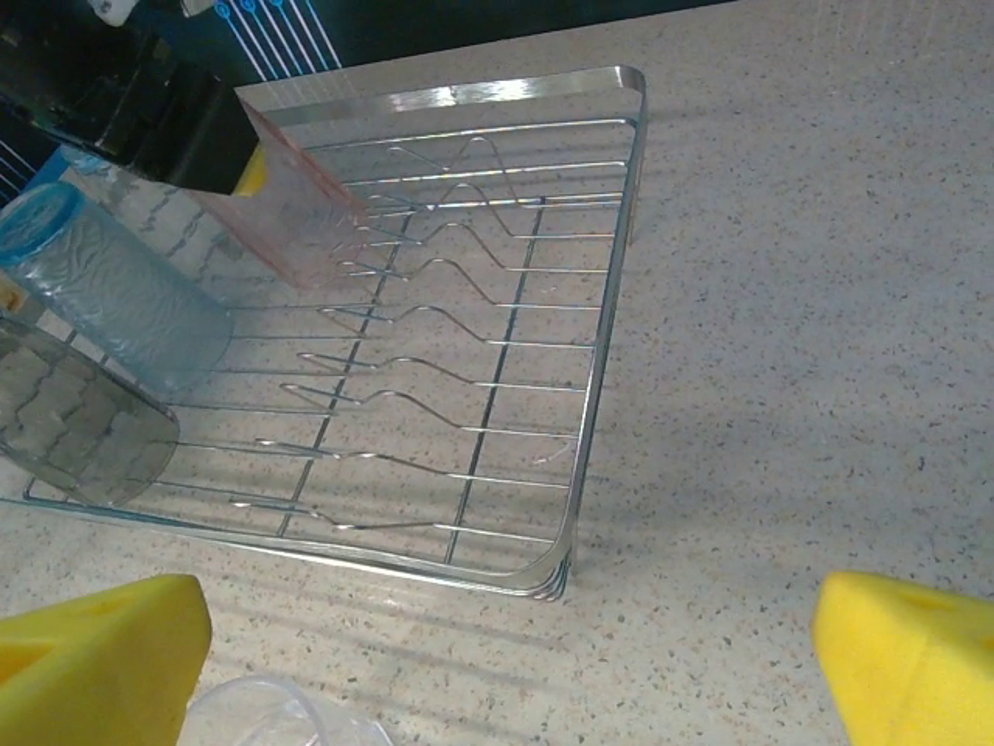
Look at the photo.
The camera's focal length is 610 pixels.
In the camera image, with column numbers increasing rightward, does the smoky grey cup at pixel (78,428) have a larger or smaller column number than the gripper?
smaller
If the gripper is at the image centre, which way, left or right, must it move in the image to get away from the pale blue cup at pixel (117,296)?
right
